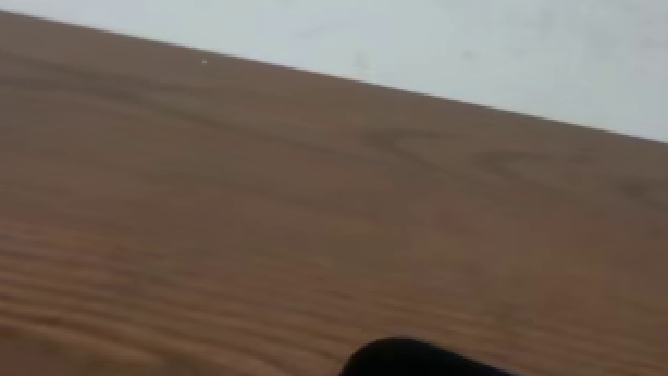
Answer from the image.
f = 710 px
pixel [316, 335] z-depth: 34.1 cm
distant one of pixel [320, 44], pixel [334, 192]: Pixel [320, 44]
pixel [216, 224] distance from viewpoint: 40.4 cm
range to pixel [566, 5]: 51.3 cm
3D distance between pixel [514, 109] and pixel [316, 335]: 30.1 cm
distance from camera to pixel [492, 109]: 56.6 cm
